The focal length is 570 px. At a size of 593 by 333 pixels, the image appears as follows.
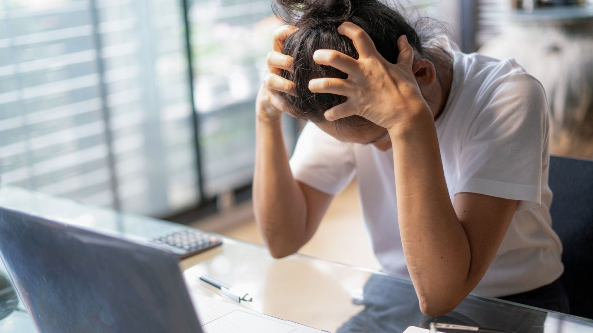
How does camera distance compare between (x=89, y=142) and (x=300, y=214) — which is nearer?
(x=300, y=214)

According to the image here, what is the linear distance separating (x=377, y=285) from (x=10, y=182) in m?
1.53

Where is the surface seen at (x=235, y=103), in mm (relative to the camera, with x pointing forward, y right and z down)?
(2734, -295, -306)

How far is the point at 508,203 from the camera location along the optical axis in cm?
81

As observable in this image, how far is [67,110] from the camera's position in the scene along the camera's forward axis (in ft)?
6.75

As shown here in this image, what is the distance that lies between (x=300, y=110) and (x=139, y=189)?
1684 mm

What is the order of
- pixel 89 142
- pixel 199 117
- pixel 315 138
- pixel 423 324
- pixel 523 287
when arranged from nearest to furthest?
pixel 423 324 → pixel 523 287 → pixel 315 138 → pixel 89 142 → pixel 199 117

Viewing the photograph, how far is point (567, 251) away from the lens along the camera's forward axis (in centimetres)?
108

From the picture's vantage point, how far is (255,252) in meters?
1.05

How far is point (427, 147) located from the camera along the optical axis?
2.54ft

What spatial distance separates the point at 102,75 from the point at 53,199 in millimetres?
970

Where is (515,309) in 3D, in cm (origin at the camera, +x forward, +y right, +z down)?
(78, 30, 20)

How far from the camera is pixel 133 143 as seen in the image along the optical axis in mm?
2295

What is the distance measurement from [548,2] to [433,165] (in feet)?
7.64

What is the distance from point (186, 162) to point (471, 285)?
1.91 m

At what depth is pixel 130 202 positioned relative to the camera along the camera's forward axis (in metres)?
2.33

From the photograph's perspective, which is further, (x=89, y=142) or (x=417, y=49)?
(x=89, y=142)

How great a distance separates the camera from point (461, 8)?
11.8ft

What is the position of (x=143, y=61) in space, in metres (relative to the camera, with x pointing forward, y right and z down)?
(2.27, -0.61, -0.42)

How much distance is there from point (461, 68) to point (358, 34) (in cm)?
31

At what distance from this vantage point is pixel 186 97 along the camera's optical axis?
2.47 m

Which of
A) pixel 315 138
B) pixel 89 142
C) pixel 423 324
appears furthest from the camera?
pixel 89 142

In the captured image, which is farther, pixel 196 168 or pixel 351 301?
pixel 196 168
